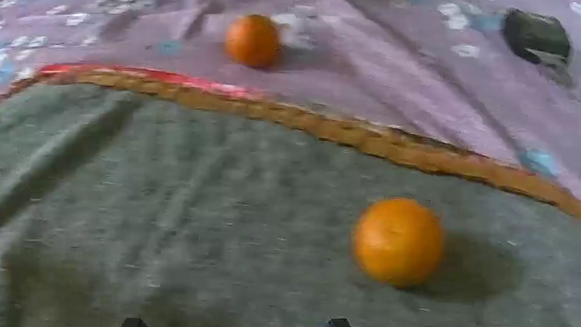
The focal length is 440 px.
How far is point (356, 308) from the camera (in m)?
0.16
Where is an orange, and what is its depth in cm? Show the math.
Position in the image: (400, 239)
Edge pixels: (379, 281), (418, 203)
Span in the image = sqrt((418 - 379)^2 + (281 - 203)^2) = 87 px
True span: about 3.2 cm
Depth = focal length * true span / span in the image = 440 * 3.2 / 87 = 16.2 cm
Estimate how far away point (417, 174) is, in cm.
19.2
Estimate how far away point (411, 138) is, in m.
0.20
